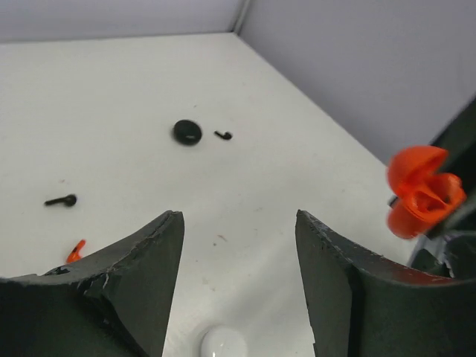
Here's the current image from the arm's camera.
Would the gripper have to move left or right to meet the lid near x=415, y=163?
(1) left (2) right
2
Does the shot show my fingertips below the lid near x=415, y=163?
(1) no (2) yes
2
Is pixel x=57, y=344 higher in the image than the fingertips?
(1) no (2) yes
1
